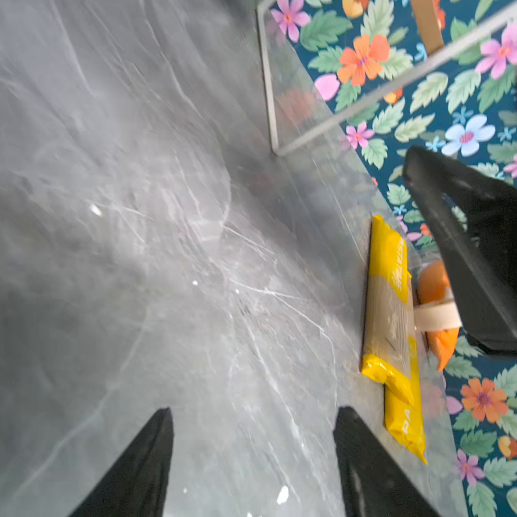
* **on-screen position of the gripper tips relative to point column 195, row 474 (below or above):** above
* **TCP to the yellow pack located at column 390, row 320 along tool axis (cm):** 26
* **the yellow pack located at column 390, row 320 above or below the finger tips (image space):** above
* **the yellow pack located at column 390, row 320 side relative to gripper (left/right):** right
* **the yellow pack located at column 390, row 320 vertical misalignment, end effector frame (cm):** down by 17
